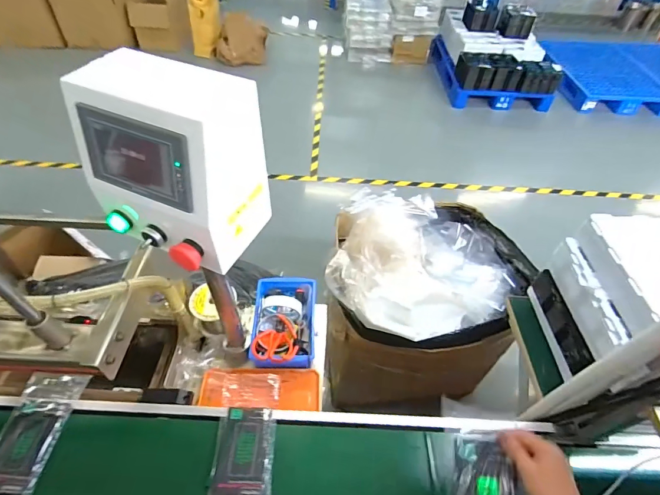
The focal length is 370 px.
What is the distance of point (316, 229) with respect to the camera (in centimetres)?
226.1

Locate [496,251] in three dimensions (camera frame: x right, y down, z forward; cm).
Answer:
(53.3, 1.4, 119.3)

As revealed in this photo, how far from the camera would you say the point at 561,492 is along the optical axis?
0.43 meters

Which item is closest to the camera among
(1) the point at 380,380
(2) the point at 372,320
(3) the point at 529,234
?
(2) the point at 372,320

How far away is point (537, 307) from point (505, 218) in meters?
1.45

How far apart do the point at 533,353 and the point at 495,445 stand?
407mm

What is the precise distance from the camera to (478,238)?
1.27 metres

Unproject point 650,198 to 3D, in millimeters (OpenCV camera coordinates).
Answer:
(1832, -278, 2126)

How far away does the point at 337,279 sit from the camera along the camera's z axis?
109.0cm

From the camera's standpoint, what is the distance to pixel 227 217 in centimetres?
43.2

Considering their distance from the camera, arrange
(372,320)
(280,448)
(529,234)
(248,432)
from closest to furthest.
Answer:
(248,432) < (280,448) < (372,320) < (529,234)

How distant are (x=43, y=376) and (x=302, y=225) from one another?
168.7cm

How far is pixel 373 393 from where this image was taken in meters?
1.38

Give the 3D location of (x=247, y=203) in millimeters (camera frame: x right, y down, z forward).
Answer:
(-103, -55, 464)

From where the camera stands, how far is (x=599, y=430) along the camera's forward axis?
650 mm

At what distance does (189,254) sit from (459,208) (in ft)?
3.49

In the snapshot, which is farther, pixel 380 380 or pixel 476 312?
pixel 380 380

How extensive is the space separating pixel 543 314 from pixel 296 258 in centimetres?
160.8

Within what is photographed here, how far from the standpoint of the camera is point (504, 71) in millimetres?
2419

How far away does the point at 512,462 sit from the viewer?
0.48 metres

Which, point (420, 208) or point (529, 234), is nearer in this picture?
point (420, 208)

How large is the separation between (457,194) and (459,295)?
3.963ft
